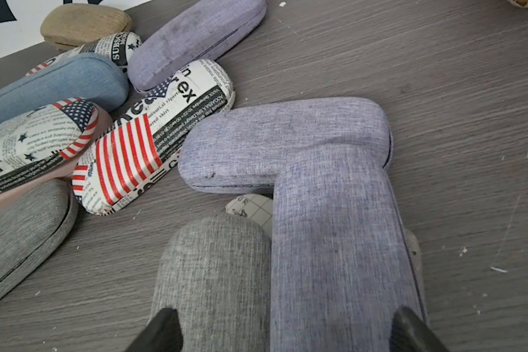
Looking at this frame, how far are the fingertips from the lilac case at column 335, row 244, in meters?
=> 0.053
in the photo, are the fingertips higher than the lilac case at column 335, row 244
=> no
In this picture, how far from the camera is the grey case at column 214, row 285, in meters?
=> 0.149
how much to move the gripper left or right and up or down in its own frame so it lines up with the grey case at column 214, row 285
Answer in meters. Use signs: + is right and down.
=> (-0.035, 0.035)
